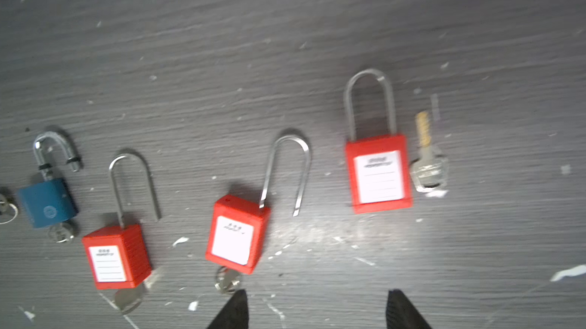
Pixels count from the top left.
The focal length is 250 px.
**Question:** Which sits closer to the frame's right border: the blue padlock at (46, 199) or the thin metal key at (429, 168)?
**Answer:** the thin metal key

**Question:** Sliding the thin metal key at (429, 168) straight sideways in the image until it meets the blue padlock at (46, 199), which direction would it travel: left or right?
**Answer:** left

